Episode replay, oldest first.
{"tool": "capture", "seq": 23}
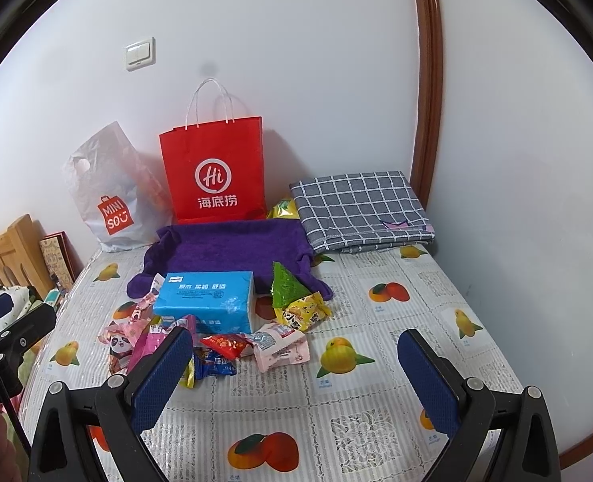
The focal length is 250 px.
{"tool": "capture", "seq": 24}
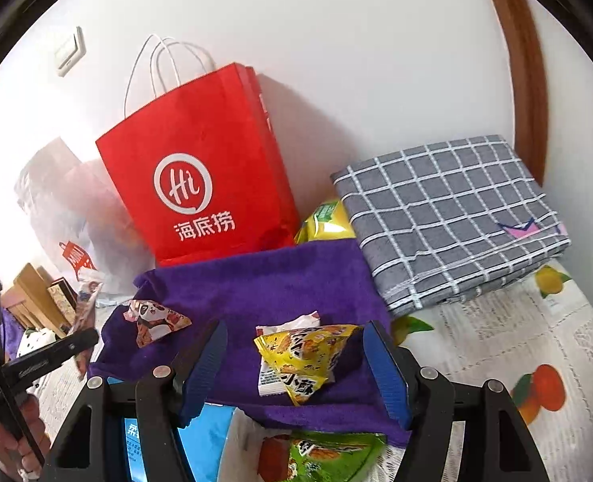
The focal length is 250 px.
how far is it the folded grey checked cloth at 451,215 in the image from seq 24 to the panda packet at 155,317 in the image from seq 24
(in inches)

Roughly 15.4 inches.

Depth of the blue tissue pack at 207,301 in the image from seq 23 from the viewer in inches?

Somewhere near 13.1 inches.

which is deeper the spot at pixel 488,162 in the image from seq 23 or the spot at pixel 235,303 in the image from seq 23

The spot at pixel 488,162 in the image from seq 23 is farther.

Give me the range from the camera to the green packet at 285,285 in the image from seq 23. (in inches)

I'd estimate 14.4 inches.

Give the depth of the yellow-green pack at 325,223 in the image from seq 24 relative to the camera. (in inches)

About 12.7 inches from the camera.

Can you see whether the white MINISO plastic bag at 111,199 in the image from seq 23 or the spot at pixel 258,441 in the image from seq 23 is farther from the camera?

The white MINISO plastic bag at 111,199 in the image from seq 23, by depth.

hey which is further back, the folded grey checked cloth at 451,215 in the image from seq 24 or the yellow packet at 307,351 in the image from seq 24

That's the folded grey checked cloth.

